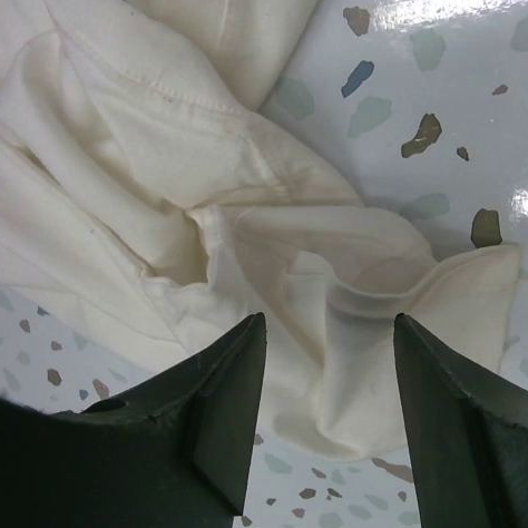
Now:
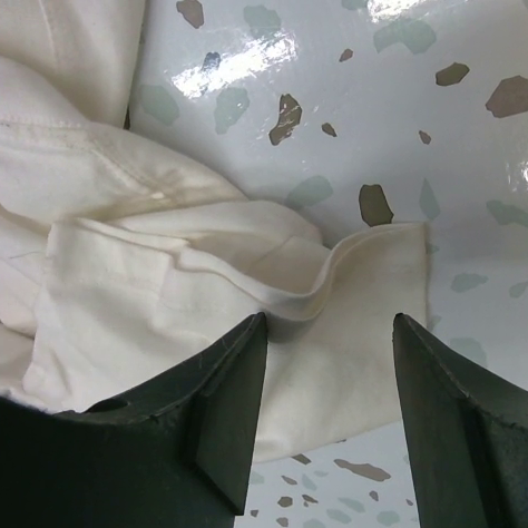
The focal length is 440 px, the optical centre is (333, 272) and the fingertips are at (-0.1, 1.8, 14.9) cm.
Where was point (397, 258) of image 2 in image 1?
[492, 280]
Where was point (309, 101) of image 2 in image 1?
[451, 125]
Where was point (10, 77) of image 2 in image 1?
[186, 55]
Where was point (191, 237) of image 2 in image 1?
[305, 236]
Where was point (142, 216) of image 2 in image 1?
[259, 208]
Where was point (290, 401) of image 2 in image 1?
[371, 408]
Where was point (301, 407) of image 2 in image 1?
[382, 414]
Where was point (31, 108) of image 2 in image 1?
[198, 87]
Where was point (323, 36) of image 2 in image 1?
[483, 68]
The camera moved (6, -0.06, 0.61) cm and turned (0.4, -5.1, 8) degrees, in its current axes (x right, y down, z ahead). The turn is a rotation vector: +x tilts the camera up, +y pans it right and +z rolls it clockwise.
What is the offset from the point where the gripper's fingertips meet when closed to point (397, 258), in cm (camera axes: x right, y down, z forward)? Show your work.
In image 1: (492, 280)
Lens distortion: small
Without the rotation = (492, 280) rotated by (-0.4, 5.1, -8) degrees = (538, 258)
Shift in x = 538 - 397 = 141 px
Pixels from centre = 538 - 333 = 205 px
Depth = (focal length × move right - pixels from centre × move ahead) / shift = (440 × 6 - 205 × 0.61) / 141 = (2640 - 125.05) / 141 = 2514.95 / 141 = 17.8 cm
Right of the camera = (x - centre x) × depth / focal length = (397 - 333) × 17.8 / 440 = 2.6 cm
Down from the camera = (y - centre y) × depth / focal length = (258 - 272) × 17.8 / 440 = -0.6 cm
From the fingertips = (right, down, depth) - fingertips = (2.6, -0.6, 17.8) - (-0.1, 1.8, 14.9) = (2.7, -2.4, 2.9) cm
If I closed now, would that point be between the fingertips? no
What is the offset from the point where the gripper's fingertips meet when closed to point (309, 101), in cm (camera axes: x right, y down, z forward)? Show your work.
In image 1: (451, 125)
Lens distortion: small
Without the rotation = (451, 125) rotated by (-0.4, 5.1, -8) degrees = (471, 106)
Shift in x = 471 - 309 = 162 px
Pixels from centre = 471 - 333 = 138 px
Depth = (focal length × move right - pixels from centre × move ahead) / shift = (440 × 6 - 138 × 0.61) / 162 = (2640 - 84.18) / 162 = 2555.82 / 162 = 15.8 cm
Right of the camera = (x - centre x) × depth / focal length = (309 - 333) × 15.8 / 440 = -0.9 cm
Down from the camera = (y - centre y) × depth / focal length = (101 - 272) × 15.8 / 440 = -6.1 cm
From the fingertips = (right, down, depth) - fingertips = (-0.9, -6.1, 15.8) - (-0.1, 1.8, 14.9) = (-0.8, -7.9, 0.9) cm
If I closed now, would that point be between the fingertips? no
